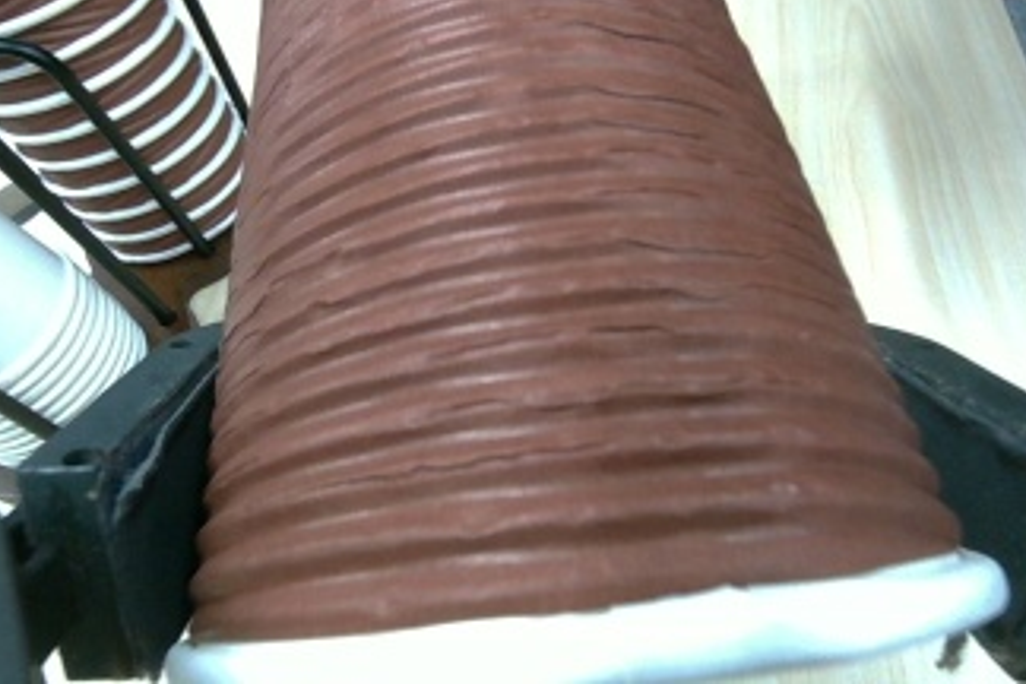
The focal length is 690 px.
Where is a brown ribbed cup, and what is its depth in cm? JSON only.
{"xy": [562, 416], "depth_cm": 5.0}
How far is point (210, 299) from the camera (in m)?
0.313
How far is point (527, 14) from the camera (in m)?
0.067
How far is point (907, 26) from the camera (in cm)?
32.6
